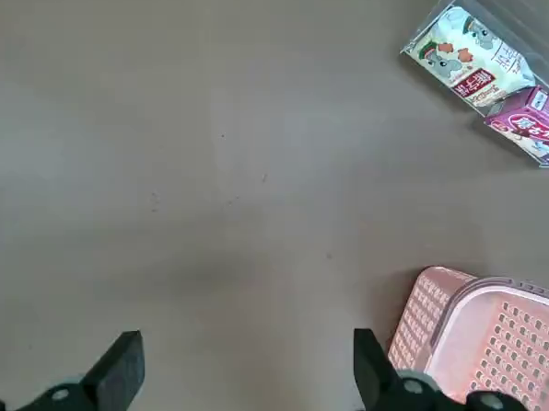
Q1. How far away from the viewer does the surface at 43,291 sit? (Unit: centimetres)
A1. The camera is 62.7cm from the surface at 43,291.

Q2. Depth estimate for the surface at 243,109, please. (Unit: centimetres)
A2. It's about 59.5cm away.

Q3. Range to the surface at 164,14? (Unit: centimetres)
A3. Looks like 57.6cm.

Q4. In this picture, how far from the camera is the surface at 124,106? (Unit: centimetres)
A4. 59.2cm.

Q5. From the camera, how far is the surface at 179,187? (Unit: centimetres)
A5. Close to 60.9cm.

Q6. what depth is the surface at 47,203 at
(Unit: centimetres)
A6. It's 60.9cm away.

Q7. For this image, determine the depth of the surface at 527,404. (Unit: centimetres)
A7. Maybe 53.7cm.

